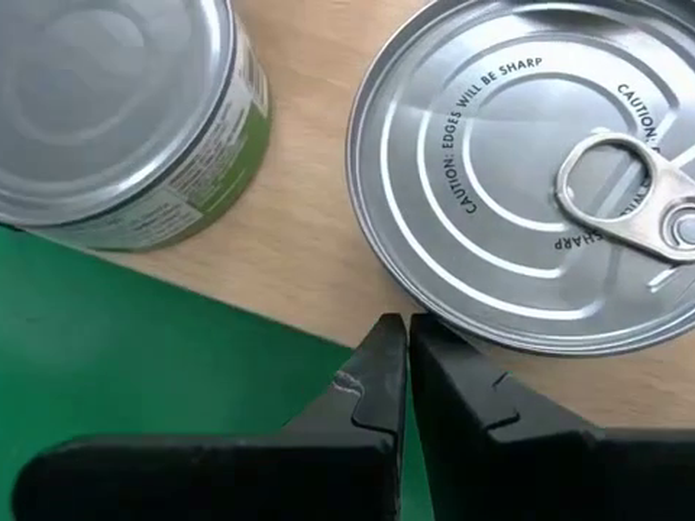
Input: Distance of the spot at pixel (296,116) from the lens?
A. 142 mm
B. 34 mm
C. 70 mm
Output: A
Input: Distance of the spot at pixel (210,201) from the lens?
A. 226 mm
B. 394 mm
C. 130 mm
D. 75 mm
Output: C
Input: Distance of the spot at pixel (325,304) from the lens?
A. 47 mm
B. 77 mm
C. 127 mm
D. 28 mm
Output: C
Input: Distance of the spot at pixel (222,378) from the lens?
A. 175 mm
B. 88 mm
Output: A
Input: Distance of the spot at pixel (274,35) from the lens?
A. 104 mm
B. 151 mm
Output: B
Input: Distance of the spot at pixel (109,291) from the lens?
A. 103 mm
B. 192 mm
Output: B
